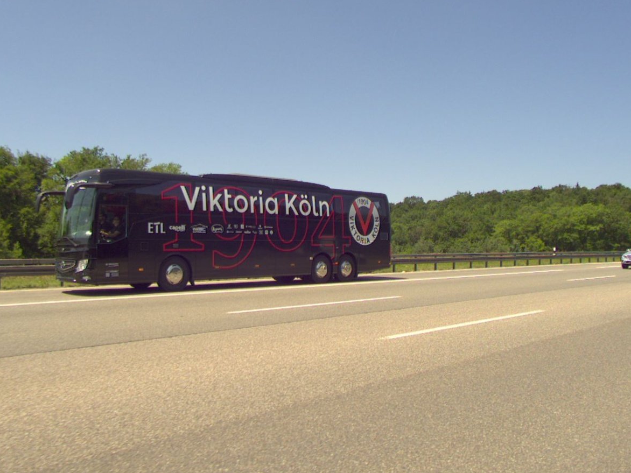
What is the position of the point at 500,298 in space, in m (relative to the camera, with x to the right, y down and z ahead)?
(4.93, 1.62, 14.94)

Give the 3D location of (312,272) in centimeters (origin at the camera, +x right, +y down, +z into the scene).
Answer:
(-13, 120, 1901)

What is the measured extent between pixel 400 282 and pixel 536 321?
963 centimetres

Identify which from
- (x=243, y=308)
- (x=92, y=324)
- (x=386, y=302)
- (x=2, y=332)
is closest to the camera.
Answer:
(x=2, y=332)

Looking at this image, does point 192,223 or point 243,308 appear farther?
point 192,223

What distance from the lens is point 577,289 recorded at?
18.5 m

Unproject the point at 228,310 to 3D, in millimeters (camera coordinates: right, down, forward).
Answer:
(-1872, 1529, 11251)

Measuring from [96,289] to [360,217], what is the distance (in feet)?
33.5

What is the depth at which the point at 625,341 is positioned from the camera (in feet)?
28.9

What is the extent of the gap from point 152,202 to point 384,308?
899 centimetres

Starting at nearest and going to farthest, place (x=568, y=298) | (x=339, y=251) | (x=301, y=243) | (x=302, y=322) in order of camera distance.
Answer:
1. (x=302, y=322)
2. (x=568, y=298)
3. (x=301, y=243)
4. (x=339, y=251)

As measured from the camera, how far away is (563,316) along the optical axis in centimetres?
1167

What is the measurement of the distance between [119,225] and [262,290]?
15.5 ft

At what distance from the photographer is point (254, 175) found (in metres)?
17.7

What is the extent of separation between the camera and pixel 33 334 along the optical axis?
25.4ft

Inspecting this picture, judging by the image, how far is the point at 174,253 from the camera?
15222 mm

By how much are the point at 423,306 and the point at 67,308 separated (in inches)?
313

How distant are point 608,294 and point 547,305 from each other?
15.2ft

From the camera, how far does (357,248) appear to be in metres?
21.0

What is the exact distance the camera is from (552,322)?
423 inches

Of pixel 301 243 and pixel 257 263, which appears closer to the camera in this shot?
pixel 257 263

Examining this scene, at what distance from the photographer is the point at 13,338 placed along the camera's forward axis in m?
7.49

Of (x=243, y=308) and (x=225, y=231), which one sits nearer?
(x=243, y=308)
